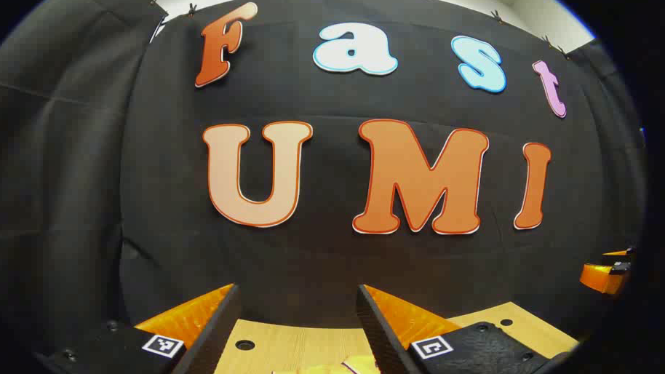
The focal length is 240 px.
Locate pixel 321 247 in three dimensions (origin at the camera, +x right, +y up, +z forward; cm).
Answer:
(-2.7, -18.2, 60.4)

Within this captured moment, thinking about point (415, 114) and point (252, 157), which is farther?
point (252, 157)

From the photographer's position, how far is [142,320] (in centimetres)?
45.2

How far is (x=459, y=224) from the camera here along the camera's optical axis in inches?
21.11

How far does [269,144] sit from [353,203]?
28.1 centimetres

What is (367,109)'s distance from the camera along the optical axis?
0.558 metres

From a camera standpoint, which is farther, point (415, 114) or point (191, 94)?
point (191, 94)

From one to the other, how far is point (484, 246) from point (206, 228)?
81.8cm

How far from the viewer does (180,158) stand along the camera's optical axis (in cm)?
60.3

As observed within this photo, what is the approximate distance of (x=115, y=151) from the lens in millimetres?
462

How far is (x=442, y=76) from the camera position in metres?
0.516

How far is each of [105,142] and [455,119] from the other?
977 mm

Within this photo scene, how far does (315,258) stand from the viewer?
611 millimetres

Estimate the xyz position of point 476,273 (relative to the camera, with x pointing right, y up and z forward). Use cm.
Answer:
(44.9, -29.0, 56.1)

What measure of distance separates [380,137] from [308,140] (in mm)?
180

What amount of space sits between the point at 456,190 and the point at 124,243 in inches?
37.63

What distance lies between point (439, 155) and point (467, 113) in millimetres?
164

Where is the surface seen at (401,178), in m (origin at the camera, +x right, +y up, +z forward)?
(0.167, 0.023, 0.546)

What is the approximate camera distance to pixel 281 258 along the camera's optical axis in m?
0.620

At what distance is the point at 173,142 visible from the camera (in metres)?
0.592
